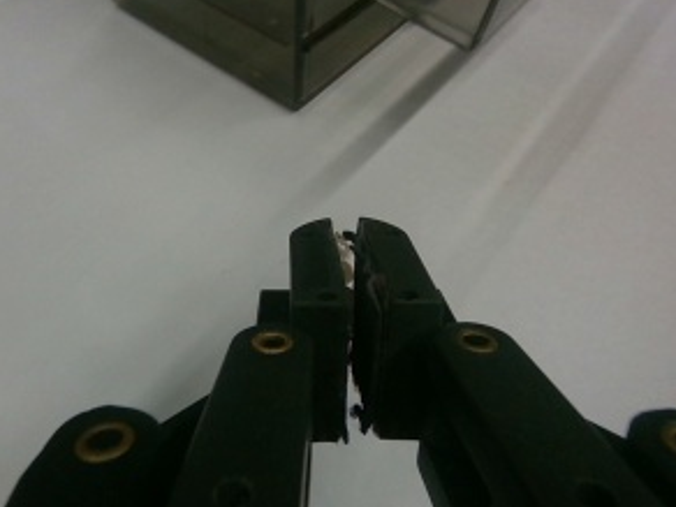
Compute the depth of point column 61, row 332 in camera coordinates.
0.174 meters
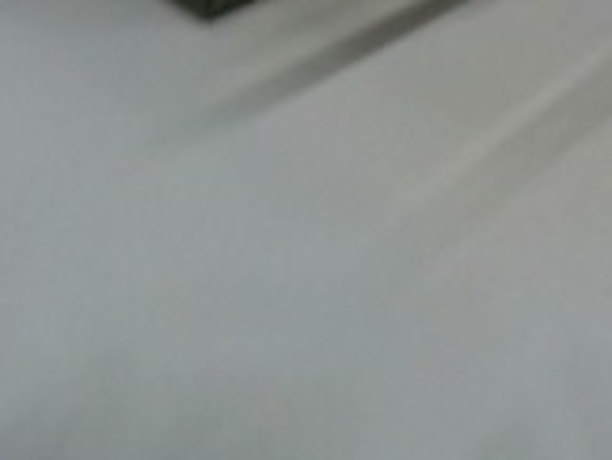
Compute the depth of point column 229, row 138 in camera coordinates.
0.236 meters
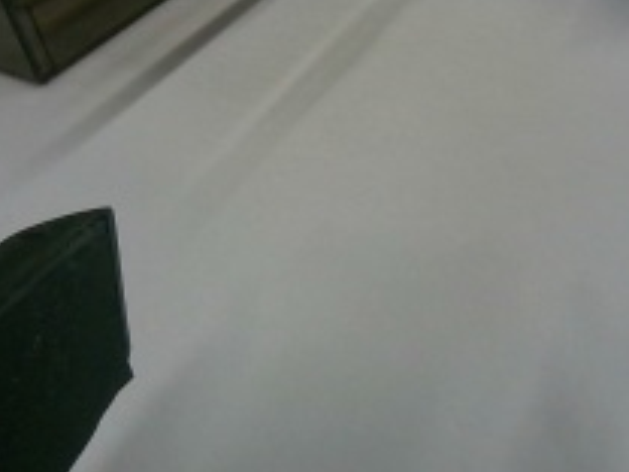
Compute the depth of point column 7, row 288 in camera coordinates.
0.072 meters
